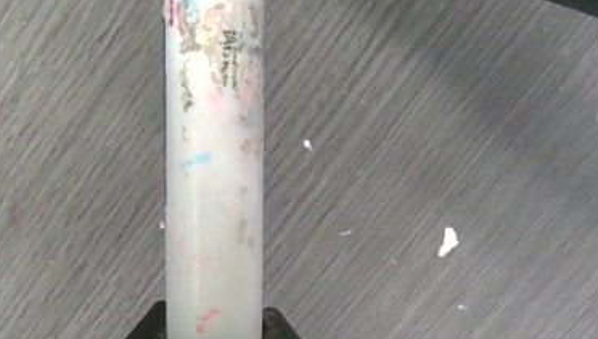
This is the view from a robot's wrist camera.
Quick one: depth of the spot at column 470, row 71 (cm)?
Around 22.0 centimetres.
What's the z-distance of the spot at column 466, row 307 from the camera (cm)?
Around 24.9 centimetres.
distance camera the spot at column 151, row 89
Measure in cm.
Around 19.1 centimetres.
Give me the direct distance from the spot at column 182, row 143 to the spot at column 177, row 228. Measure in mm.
Around 12 millimetres.
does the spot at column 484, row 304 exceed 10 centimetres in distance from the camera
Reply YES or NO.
YES.
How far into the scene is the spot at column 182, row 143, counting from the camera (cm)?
Around 9.7 centimetres.
